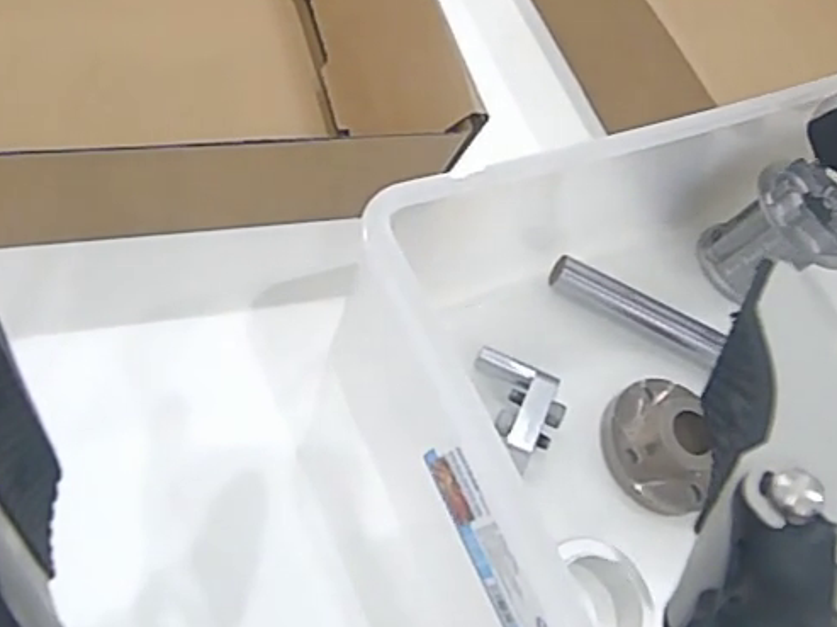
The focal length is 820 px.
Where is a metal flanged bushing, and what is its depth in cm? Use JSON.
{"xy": [657, 447], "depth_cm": 31.3}
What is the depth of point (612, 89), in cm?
41.3
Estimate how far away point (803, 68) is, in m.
0.516
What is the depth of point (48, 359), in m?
0.292
